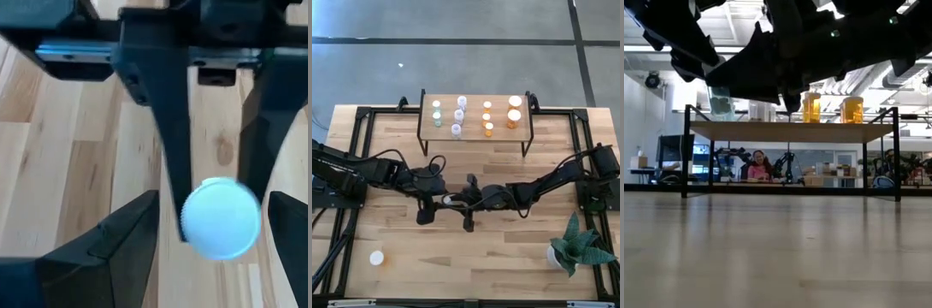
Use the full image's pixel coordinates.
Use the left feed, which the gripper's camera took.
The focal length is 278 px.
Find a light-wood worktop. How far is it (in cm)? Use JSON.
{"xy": [21, 163], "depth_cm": 26.2}
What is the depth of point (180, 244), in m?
0.25
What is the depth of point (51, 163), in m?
0.27
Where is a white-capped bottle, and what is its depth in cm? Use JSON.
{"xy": [220, 217], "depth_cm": 10.4}
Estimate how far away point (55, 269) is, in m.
0.04
